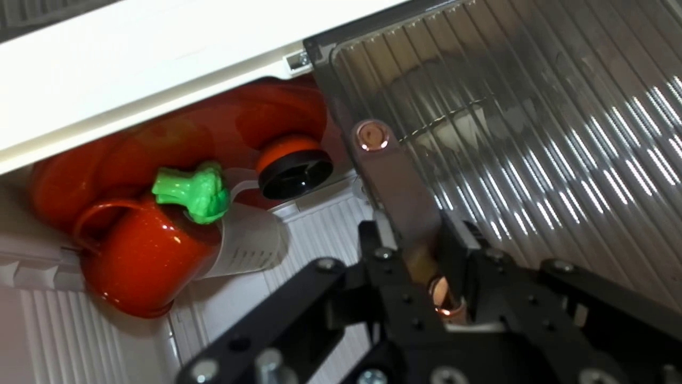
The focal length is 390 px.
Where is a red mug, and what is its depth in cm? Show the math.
Pixel: (155, 249)
Endpoints: (83, 212), (189, 281)
Apparent span = √((189 − 83)² + (281 − 212)²) = 126 px
True span ≈ 10.4 cm
Distance = focal length × true span / apparent span = 390 × 10.4 / 126 = 32.2 cm
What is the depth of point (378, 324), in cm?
11.6
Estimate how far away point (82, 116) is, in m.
0.197
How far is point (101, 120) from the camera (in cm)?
20.2
